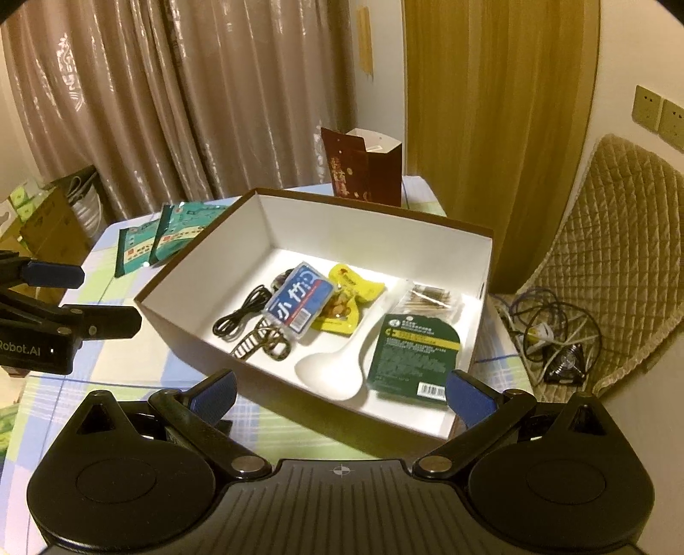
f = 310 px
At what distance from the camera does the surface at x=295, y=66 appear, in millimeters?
1093
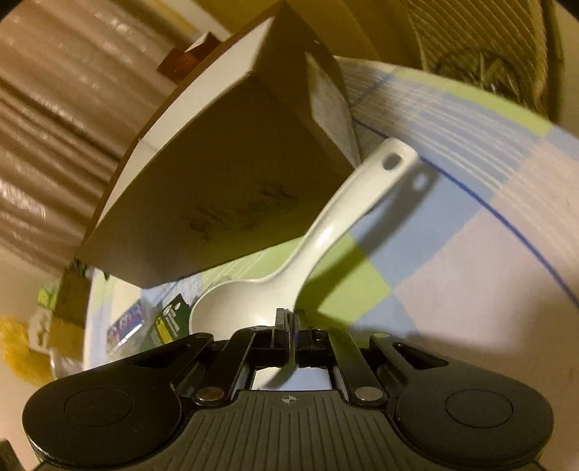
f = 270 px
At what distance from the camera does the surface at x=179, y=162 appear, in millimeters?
143
